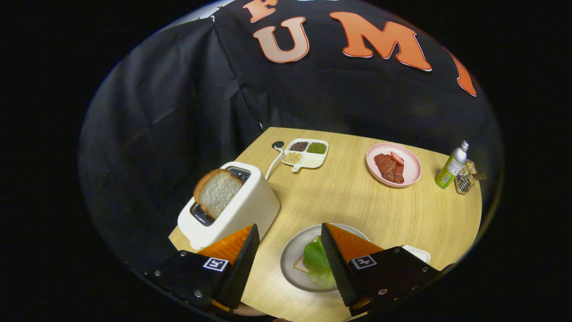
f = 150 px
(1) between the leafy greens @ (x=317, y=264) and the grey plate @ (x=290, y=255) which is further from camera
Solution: the grey plate
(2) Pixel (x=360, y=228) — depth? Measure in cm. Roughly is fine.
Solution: 30 centimetres
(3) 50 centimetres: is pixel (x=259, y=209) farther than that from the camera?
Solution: nope
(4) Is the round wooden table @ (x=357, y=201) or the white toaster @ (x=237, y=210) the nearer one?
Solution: the white toaster
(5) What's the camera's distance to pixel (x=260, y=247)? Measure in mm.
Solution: 308 millimetres
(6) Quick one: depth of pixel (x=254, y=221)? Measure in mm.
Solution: 270 millimetres
